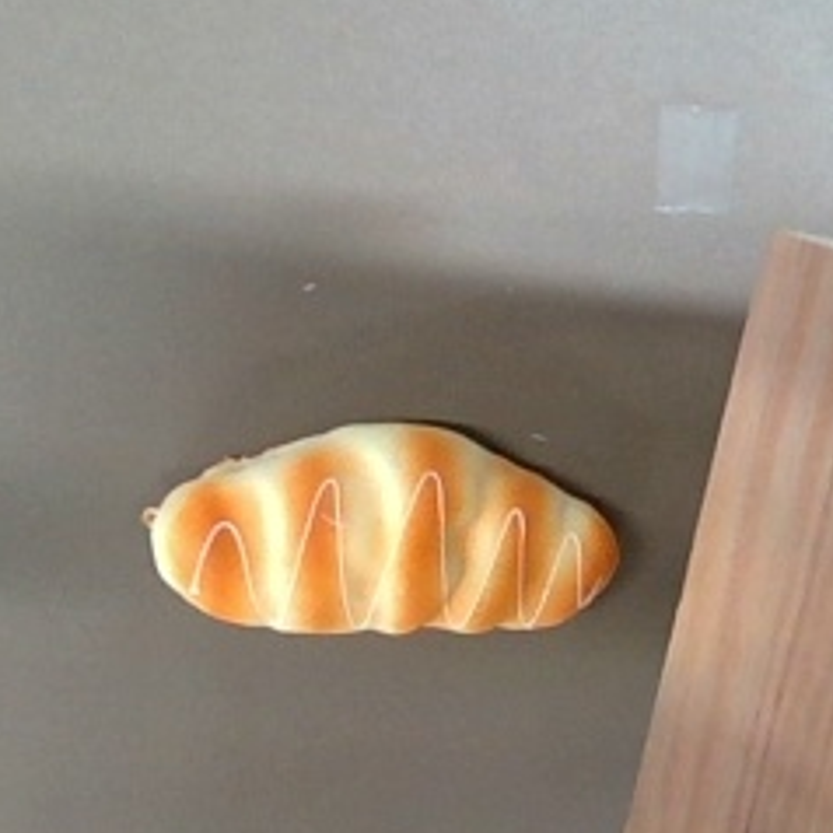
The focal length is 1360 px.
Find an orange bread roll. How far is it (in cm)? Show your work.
Position in the image: (372, 523)
Opposite edges: (152, 528), (607, 528)
Apparent span = 607 - 152 = 455 px
True span ≈ 13.1 cm
Depth = focal length * true span / apparent span = 1360 * 13.1 / 455 = 39.2 cm
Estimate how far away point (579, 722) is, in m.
0.455
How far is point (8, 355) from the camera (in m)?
0.368
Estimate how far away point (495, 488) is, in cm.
38.9
